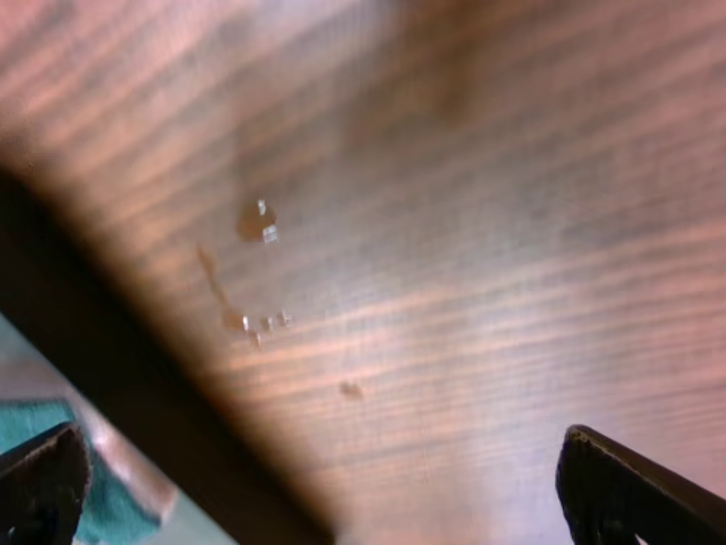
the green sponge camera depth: 225 millimeters
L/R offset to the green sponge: Left: 149 millimeters
